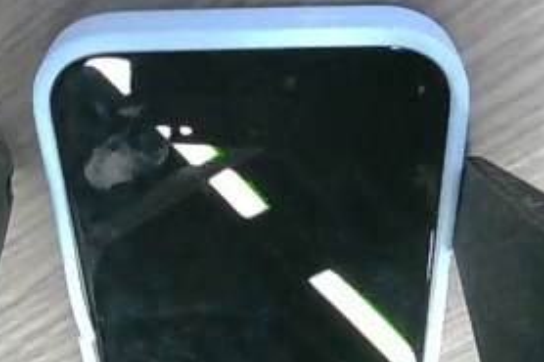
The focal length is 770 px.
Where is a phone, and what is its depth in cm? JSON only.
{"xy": [257, 163], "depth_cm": 13.7}
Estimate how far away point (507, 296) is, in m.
0.118
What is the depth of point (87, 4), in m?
0.137
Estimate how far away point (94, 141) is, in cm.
13.6
